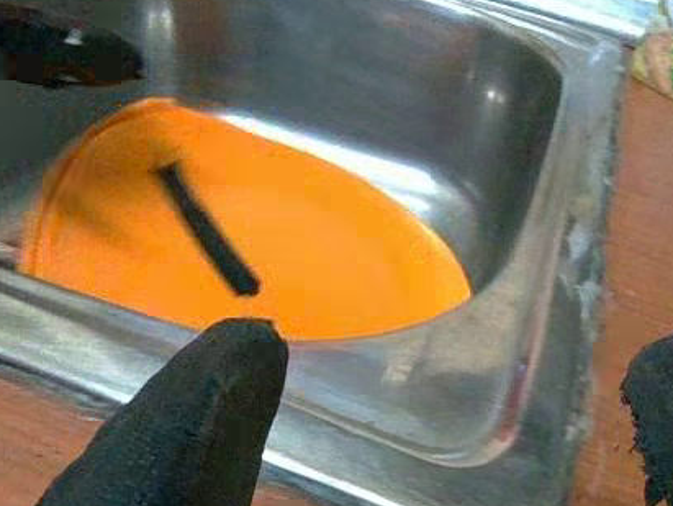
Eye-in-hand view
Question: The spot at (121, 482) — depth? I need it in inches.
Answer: 2.6 inches

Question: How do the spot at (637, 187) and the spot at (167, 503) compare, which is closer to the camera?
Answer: the spot at (167, 503)

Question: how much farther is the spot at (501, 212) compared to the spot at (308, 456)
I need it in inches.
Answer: 10.8 inches

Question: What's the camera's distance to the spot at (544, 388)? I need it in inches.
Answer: 7.2 inches

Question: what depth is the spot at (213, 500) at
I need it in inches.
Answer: 2.9 inches

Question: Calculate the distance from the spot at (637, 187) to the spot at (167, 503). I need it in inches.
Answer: 12.0 inches

